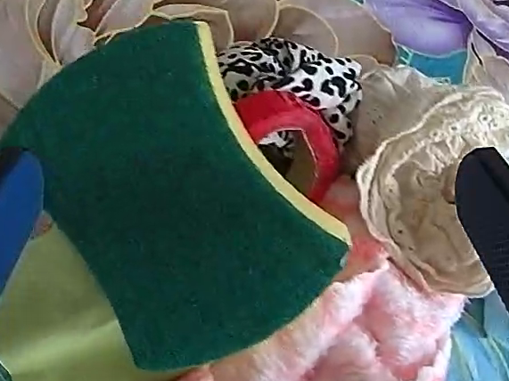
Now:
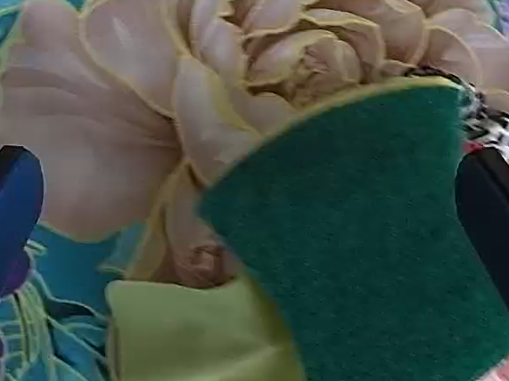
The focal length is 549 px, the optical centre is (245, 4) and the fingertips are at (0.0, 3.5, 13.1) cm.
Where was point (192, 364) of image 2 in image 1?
[45, 325]
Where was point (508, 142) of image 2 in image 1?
[319, 88]
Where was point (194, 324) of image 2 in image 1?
[39, 284]
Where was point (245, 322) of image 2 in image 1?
[78, 278]
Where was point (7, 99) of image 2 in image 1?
out of view
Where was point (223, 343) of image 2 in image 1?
[65, 300]
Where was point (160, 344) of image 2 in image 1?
[17, 308]
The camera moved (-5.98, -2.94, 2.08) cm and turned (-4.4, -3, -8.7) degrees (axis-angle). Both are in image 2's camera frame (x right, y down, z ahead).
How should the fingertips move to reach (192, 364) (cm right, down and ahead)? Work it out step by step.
Same point in image 1: (45, 325)
Lens distortion: too large to triangulate
Depth by eye ≈ 15.1 cm
Right of the camera ≈ -1.7 cm
Down from the camera ≈ 11.8 cm
Offset = (right, down, depth) - fingertips = (-1.7, 11.8, 15.1) - (0.0, 3.5, 13.1) = (-1.7, 8.3, 2.0) cm
Is that point where the fingertips would close? no
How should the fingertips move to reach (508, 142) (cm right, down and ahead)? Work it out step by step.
Same point in image 1: (319, 88)
Lens distortion: too large to triangulate
Depth by eye ≈ 17.1 cm
Right of the camera ≈ 9.2 cm
Down from the camera ≈ 4.8 cm
Offset = (right, down, depth) - fingertips = (9.2, 4.8, 17.1) - (0.0, 3.5, 13.1) = (9.2, 1.3, 4.0) cm
Is that point where the fingertips would close? no
